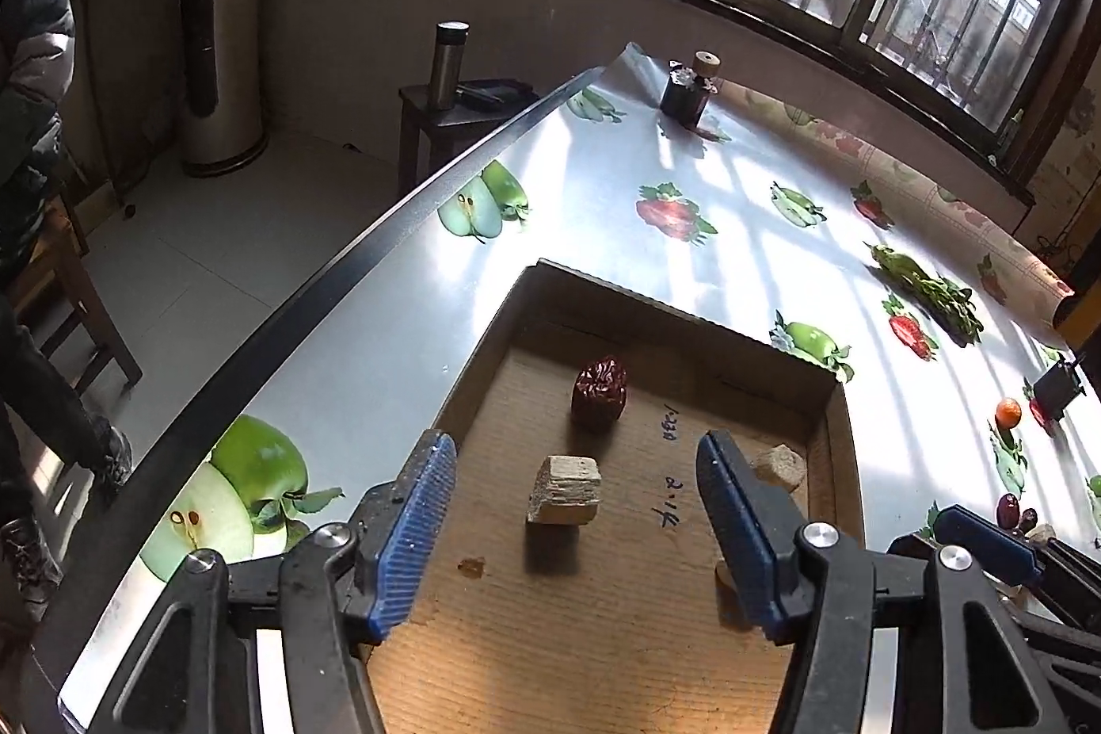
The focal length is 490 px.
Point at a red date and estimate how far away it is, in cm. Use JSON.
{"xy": [600, 392], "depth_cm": 22.8}
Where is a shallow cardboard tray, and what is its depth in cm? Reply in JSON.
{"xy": [659, 307], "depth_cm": 26.5}
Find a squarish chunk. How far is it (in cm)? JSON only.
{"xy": [565, 491], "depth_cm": 18.4}
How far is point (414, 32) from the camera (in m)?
1.258
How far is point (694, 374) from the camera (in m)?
0.279
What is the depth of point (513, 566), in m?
0.183
